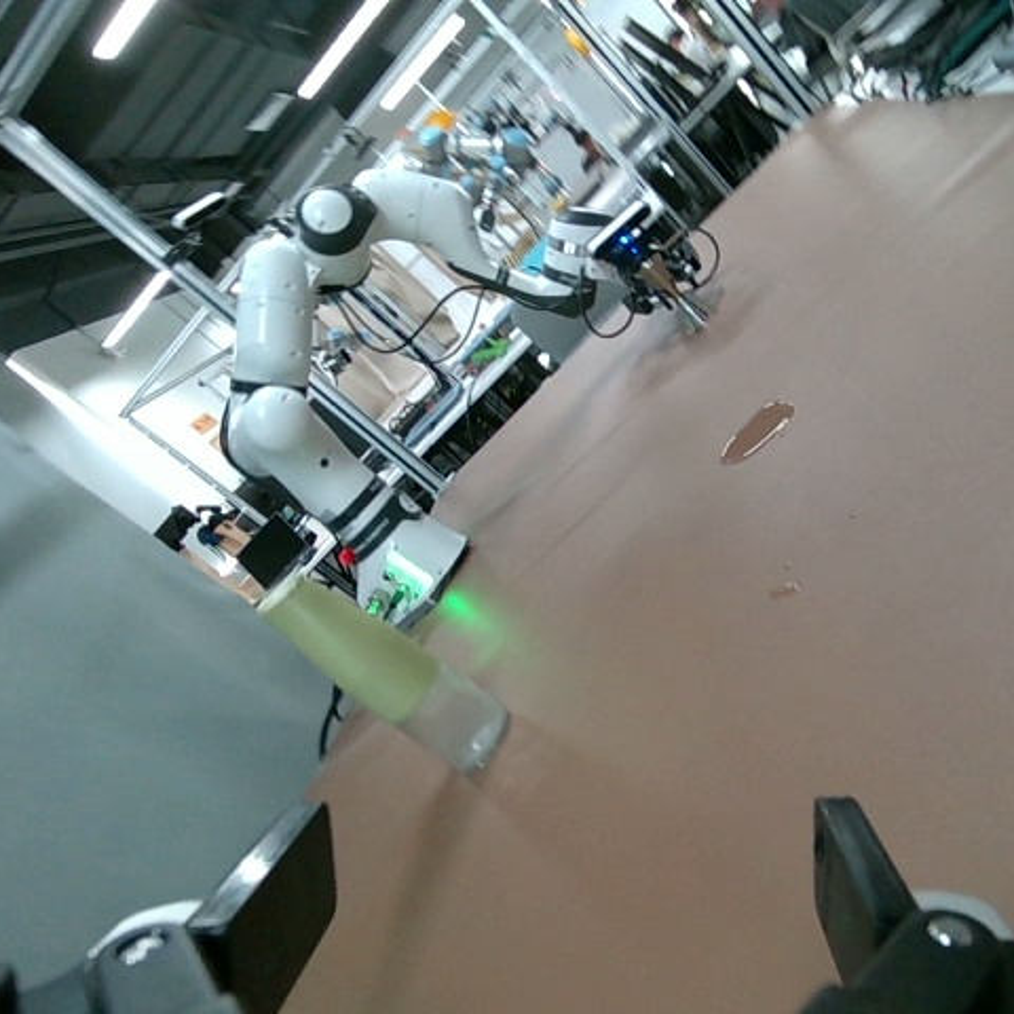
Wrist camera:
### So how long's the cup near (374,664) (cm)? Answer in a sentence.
In the real world, the longest dimension of the cup near (374,664) is about 23.9 centimeters.

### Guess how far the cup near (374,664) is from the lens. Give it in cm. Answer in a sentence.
The cup near (374,664) appears at a camera distance of 69.8 centimeters.

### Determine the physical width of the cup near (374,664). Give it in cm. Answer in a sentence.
The cup near (374,664) measures 6.5 centimeters across.

